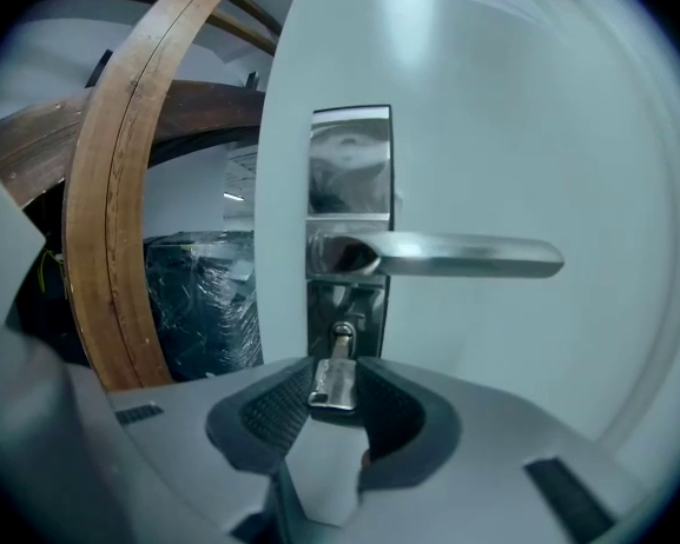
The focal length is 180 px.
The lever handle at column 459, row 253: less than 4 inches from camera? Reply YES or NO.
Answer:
YES.
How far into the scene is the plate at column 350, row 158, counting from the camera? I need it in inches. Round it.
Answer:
5 inches.
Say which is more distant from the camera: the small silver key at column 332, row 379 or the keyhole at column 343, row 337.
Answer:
The keyhole.
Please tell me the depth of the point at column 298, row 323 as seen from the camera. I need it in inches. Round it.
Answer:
6 inches.
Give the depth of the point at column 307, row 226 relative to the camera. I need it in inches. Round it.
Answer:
5 inches.
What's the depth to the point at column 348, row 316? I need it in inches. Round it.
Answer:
6 inches.
